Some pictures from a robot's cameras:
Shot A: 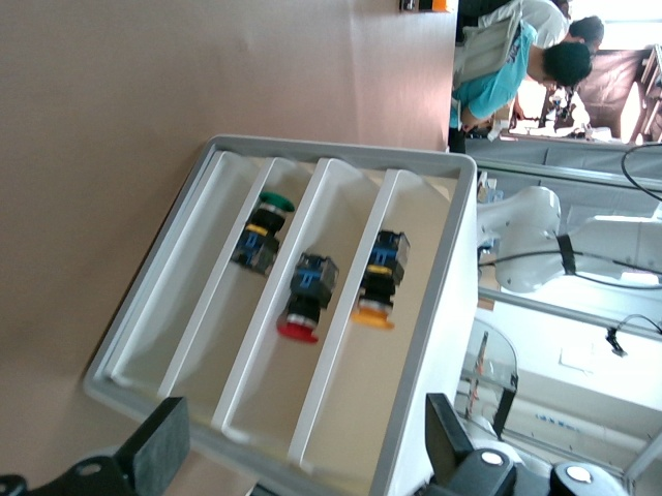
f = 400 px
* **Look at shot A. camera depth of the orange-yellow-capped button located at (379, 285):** 32 cm
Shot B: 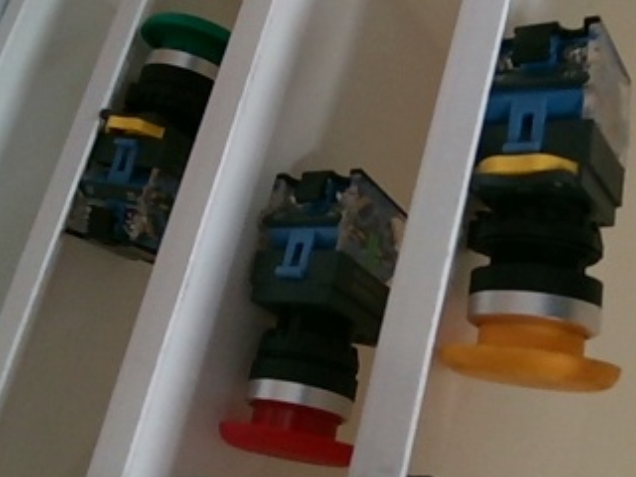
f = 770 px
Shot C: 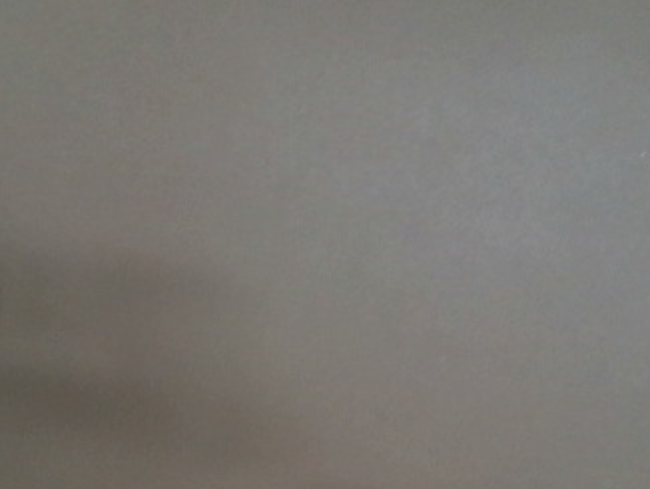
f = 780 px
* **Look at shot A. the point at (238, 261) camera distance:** 38 cm
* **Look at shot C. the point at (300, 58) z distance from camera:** 43 cm
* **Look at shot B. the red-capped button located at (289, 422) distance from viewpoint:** 20 cm
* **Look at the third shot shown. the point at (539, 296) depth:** 46 cm
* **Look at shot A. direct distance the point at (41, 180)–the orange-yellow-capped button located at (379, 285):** 27 cm
